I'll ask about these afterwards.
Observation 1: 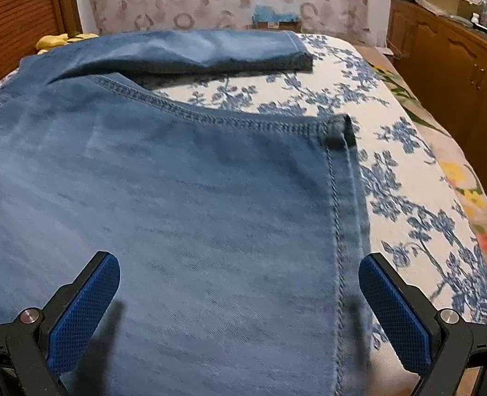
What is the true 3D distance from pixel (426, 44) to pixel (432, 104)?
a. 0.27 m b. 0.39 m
b. 0.39 m
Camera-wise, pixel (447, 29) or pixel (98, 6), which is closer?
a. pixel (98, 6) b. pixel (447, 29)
b. pixel (447, 29)
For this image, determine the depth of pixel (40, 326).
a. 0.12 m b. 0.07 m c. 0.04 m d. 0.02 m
b. 0.07 m
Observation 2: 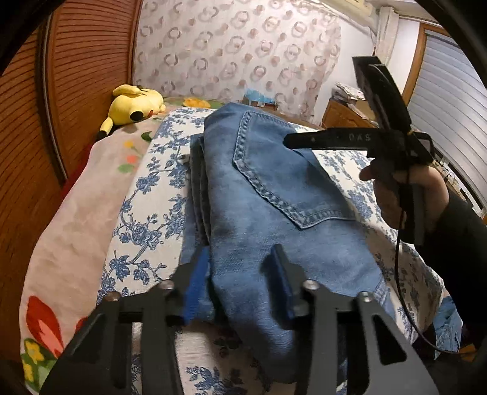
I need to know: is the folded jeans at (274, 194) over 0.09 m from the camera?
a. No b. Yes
b. Yes
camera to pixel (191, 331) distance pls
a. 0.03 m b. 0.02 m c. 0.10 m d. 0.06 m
c. 0.10 m
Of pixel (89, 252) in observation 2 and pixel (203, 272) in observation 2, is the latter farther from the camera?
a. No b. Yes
a. No
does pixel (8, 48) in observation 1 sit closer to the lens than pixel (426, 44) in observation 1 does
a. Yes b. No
a. Yes
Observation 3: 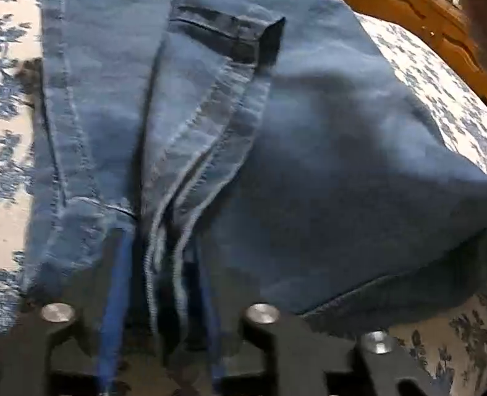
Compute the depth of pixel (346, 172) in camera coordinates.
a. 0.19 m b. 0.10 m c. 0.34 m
a. 0.19 m
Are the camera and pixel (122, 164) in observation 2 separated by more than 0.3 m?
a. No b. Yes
b. Yes
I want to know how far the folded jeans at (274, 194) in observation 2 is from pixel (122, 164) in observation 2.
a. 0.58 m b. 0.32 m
a. 0.58 m
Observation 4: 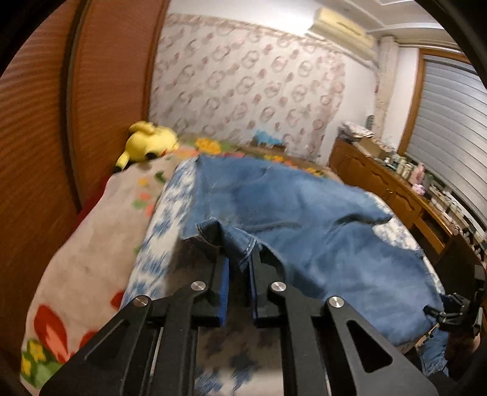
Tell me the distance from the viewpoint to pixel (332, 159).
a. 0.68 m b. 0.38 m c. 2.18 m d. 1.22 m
c. 2.18 m
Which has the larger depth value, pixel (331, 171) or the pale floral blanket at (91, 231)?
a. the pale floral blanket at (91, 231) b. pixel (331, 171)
b. pixel (331, 171)
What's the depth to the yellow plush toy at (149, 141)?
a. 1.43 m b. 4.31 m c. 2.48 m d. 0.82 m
d. 0.82 m
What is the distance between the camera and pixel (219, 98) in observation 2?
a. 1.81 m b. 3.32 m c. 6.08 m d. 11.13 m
a. 1.81 m
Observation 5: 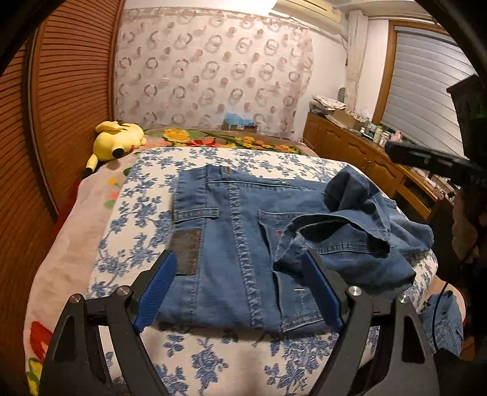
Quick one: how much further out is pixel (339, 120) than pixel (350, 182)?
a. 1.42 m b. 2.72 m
a. 1.42 m
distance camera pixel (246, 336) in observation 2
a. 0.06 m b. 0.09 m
b. 0.09 m
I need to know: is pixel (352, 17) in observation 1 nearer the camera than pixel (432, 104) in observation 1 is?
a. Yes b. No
b. No
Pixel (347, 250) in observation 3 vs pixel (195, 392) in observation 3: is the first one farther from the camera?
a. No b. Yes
b. Yes
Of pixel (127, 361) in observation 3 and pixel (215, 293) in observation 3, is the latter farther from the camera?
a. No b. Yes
a. No
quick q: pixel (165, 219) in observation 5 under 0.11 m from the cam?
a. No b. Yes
a. No
